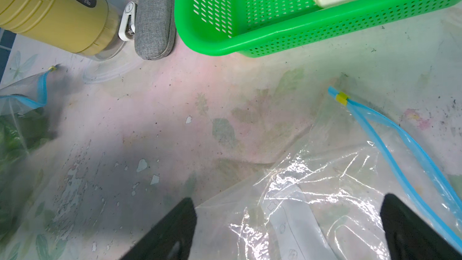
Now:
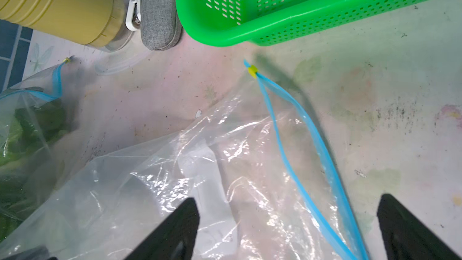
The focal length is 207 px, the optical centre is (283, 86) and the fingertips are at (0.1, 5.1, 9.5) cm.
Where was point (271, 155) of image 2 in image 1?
[258, 156]
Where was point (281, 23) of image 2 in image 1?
[269, 36]
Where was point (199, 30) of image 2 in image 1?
[195, 41]
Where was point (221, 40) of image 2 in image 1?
[214, 50]
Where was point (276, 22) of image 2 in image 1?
[264, 36]
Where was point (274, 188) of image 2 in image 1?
[261, 187]
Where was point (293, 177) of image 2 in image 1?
[278, 176]
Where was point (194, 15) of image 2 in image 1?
[190, 27]
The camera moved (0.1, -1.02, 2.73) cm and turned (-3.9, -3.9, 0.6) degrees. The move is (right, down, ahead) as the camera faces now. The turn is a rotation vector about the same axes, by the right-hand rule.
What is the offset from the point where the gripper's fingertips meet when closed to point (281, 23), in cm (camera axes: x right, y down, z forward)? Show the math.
Same point in image 1: (269, 36)
Lens distortion: small
Without the rotation = (269, 36) rotated by (3.9, 3.9, -0.6) degrees = (282, 21)
Disparity in y = 21 - 23 = -2 px, too small to triangulate
Depth: about 18.0 cm
Right of the camera: about -0.1 cm
Down from the camera: about -5.1 cm
From the fingertips = (right, down, depth) - fingertips = (-0.1, -5.1, 18.0) - (0.1, 5.1, 9.5) = (-0.2, -10.2, 8.5) cm
Between the fingers? no
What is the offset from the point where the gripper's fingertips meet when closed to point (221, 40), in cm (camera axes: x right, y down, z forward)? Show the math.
Same point in image 1: (214, 50)
Lens distortion: small
Without the rotation = (214, 50) rotated by (3.9, 3.9, -0.6) degrees = (228, 37)
Disparity in x = 228 - 221 = 7 px, too small to triangulate
Depth: about 19.7 cm
Right of the camera: about -5.9 cm
Down from the camera: about -4.1 cm
From the fingertips = (right, down, depth) - fingertips = (-5.9, -4.1, 19.7) - (0.1, 5.1, 9.5) = (-6.0, -9.2, 10.2) cm
Between the fingers? no
